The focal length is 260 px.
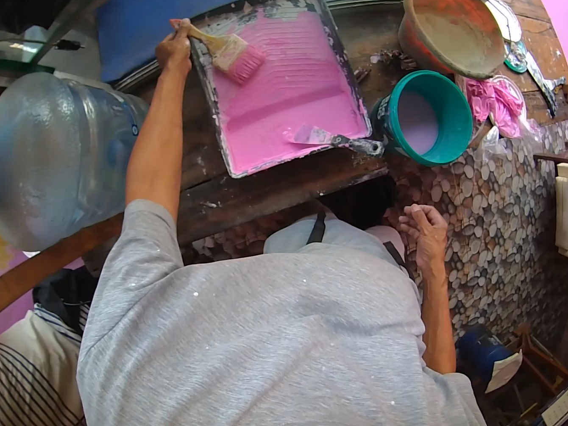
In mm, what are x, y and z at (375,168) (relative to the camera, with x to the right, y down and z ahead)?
(202, -100, 549)

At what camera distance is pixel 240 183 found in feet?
1.832

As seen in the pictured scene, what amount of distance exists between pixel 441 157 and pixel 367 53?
28.6 centimetres

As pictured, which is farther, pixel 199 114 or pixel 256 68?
pixel 199 114

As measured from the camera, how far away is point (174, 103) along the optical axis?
1.099 ft

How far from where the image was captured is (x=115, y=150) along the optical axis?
344 mm

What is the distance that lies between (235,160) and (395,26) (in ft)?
1.646

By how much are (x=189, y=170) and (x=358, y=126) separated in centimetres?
37.8

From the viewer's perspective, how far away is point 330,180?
1.838 feet

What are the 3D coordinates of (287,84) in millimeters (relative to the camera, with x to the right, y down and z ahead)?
(4, -255, 474)

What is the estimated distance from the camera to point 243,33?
43.0cm

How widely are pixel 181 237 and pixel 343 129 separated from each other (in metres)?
0.438

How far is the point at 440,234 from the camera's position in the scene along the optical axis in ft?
1.265

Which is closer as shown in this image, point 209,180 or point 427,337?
point 427,337

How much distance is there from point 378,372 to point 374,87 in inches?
20.99

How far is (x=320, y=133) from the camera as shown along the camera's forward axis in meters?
0.477

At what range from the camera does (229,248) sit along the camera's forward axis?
1.375 metres

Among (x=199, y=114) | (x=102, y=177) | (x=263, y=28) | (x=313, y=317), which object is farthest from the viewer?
(x=199, y=114)

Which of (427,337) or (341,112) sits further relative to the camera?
(341,112)

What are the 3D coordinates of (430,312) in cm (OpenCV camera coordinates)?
(24.7, 16.9, 36.8)

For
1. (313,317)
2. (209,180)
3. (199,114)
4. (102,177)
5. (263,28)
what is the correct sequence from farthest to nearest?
(209,180)
(199,114)
(263,28)
(102,177)
(313,317)

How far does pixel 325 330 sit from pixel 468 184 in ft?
4.760

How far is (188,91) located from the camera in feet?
1.566
